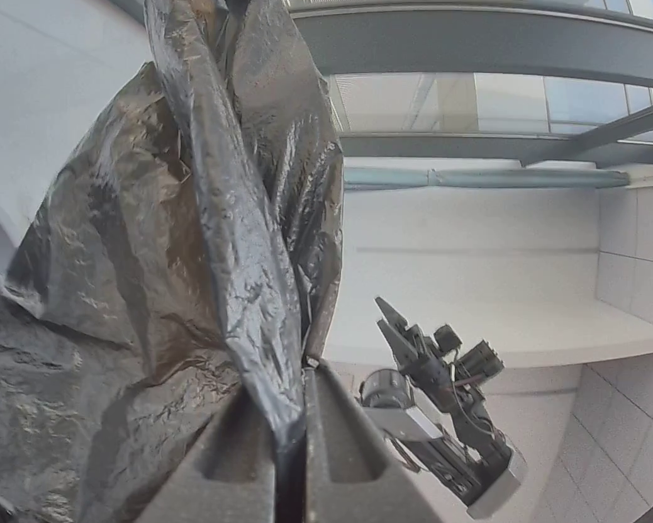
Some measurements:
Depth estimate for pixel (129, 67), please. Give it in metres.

0.534 m or so.

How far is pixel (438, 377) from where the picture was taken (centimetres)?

47.5 cm or so.

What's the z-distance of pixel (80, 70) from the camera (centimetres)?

Depth: 41.4 cm.

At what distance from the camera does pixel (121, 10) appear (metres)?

0.462 m or so.

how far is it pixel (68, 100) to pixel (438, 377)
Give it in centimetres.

About 74.6 cm.

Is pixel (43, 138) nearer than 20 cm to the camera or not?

no

